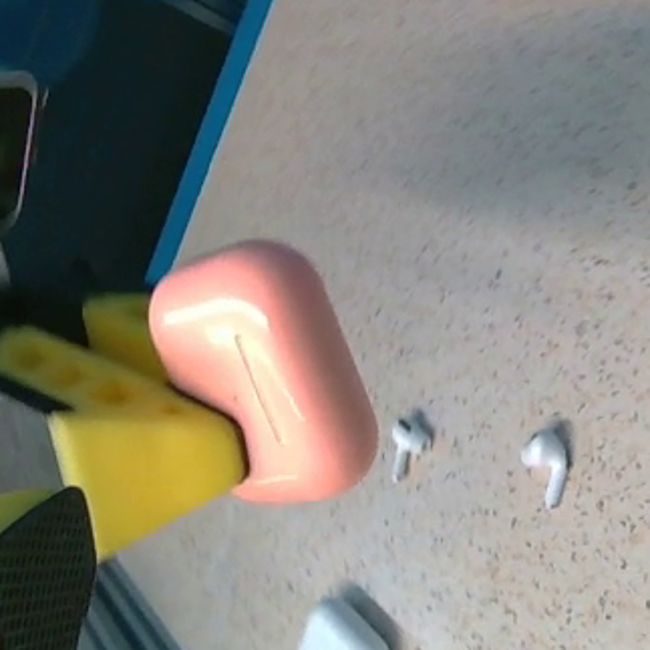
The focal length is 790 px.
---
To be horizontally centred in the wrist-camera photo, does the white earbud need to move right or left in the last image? Left.
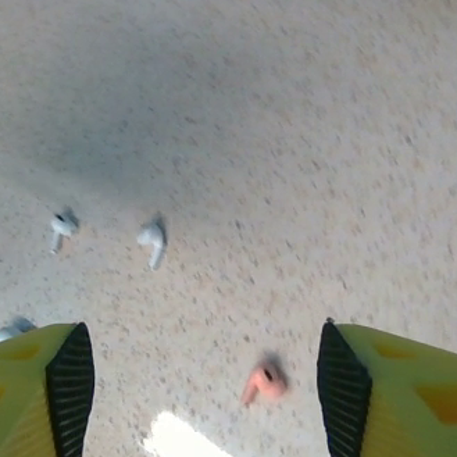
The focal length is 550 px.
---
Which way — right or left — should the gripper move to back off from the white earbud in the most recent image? Right.
